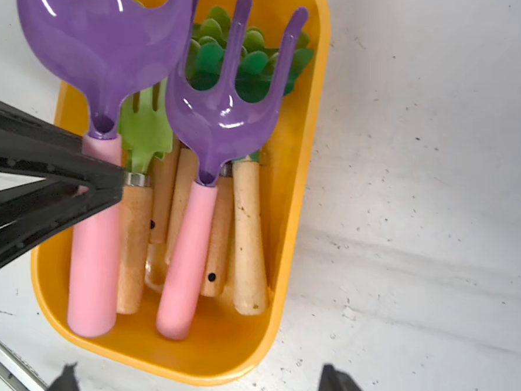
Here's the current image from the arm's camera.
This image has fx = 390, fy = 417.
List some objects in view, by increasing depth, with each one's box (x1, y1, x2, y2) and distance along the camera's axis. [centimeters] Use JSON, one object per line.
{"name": "wooden handled garden tool", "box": [188, 6, 314, 315], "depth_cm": 24.3}
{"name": "wooden handled garden tool", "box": [200, 163, 234, 297], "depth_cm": 27.2}

